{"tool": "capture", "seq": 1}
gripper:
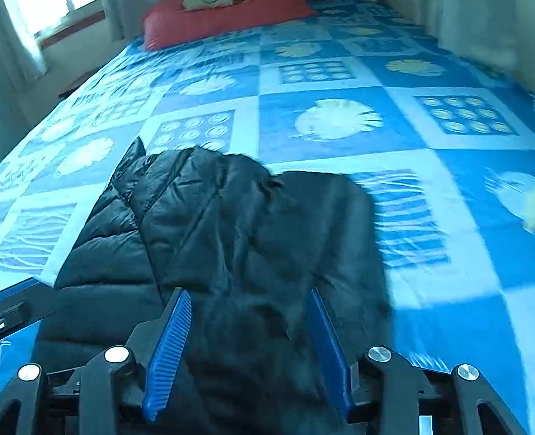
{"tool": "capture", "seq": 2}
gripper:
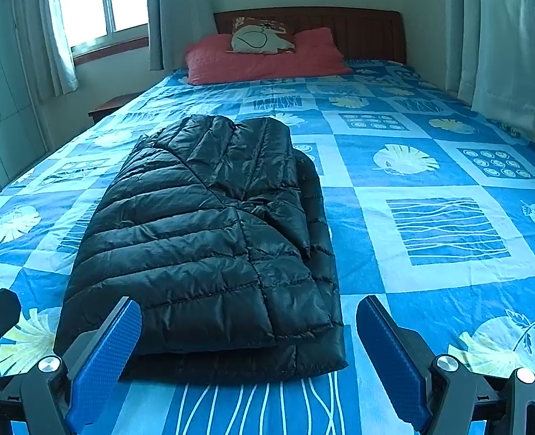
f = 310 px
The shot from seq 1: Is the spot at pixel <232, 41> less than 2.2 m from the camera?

yes

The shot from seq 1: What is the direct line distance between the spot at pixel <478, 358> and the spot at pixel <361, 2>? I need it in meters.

approximately 1.696 m

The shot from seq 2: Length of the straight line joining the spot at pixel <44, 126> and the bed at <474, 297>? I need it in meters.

approximately 2.912 m

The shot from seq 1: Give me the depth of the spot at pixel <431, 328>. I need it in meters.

approximately 0.228 m

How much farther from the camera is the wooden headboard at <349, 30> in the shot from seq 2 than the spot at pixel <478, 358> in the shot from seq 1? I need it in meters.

1.382 m

